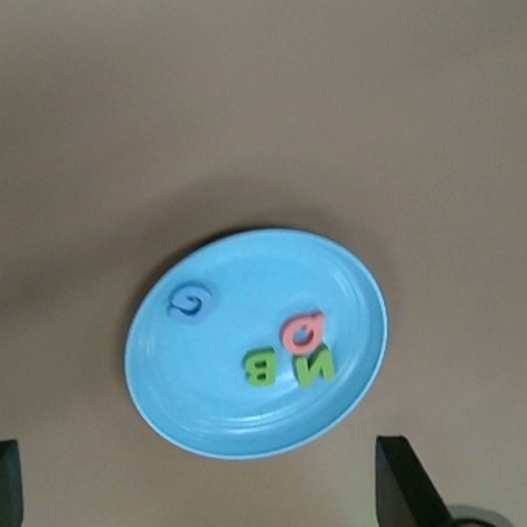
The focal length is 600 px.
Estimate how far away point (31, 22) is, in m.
0.350
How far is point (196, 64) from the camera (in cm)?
37.8
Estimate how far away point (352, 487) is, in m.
0.554
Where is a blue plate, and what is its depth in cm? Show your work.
Pixel: (257, 342)
Opposite edges: (135, 404), (375, 285)
Size in the image = sqrt((375 - 135)^2 + (404 - 285)^2) = 268 px
Actual size: about 19.6 cm
Depth = focal length * actual size / size in the image = 600 * 19.6 / 268 = 43.9 cm
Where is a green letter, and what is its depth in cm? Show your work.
Pixel: (313, 366)
Opposite edges: (295, 372), (332, 361)
Size in the image = sqrt((332 - 295)^2 + (372 - 361)^2) = 39 px
Actual size: about 3.1 cm
Depth = focal length * actual size / size in the image = 600 * 3.1 / 39 = 47.7 cm
